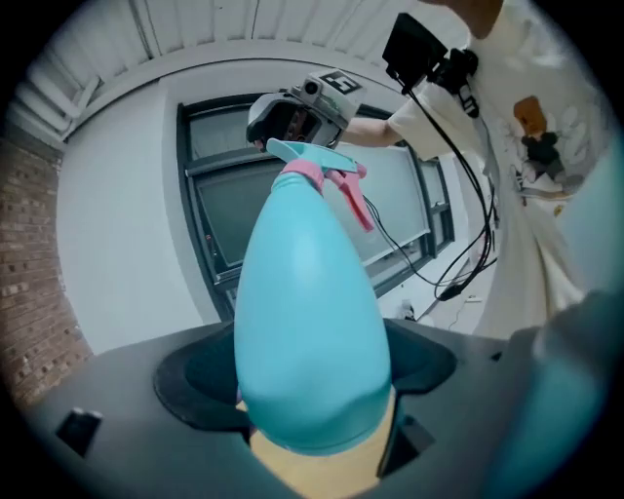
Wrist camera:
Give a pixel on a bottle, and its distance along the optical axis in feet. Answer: column 312, row 321, 0.2 ft
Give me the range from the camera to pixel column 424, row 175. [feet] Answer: 5.9 ft or so.
